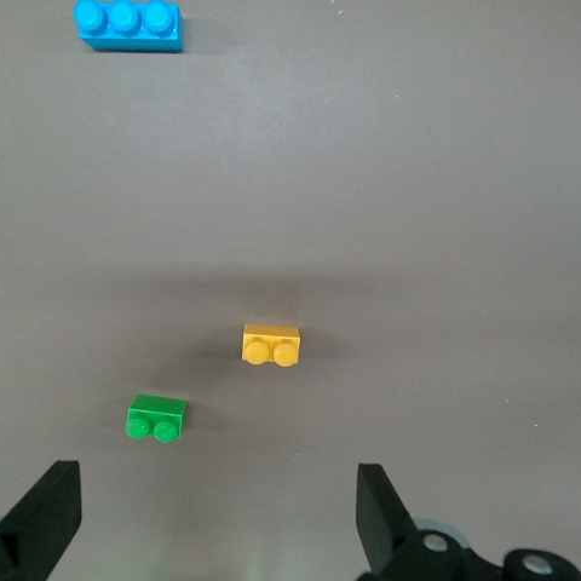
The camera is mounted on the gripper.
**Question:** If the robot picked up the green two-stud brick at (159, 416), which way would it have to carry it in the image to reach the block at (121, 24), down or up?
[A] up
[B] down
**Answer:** A

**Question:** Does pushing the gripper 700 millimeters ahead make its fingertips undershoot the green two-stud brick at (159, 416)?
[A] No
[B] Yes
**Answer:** A

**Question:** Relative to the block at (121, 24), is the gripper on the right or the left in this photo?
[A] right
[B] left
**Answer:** A

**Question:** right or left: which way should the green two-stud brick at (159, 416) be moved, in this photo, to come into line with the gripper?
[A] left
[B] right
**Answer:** B

